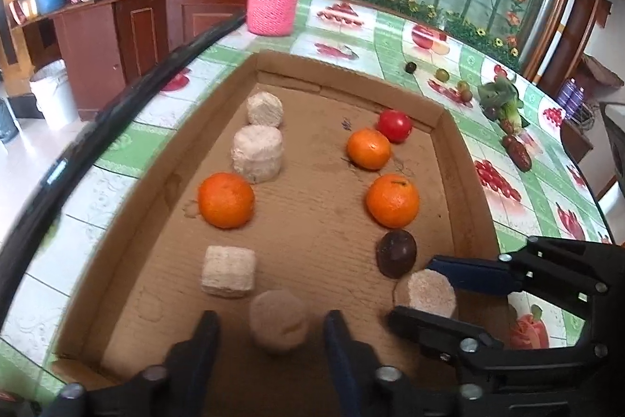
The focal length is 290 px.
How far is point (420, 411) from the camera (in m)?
0.058
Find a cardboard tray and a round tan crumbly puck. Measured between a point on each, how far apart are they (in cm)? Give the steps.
Cardboard tray: at (270, 410), depth ≈ 11.6 cm
Round tan crumbly puck: at (278, 316), depth ≈ 10.9 cm
Offset in the image plane ≈ 4.8 cm
Depth offset = 11.6 − 10.9 = 0.7 cm
Straight-line distance = √(offset in the image plane² + depth offset²) = √(4.8² + 0.7²) = 4.9 cm
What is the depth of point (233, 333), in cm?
13.4
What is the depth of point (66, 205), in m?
0.162
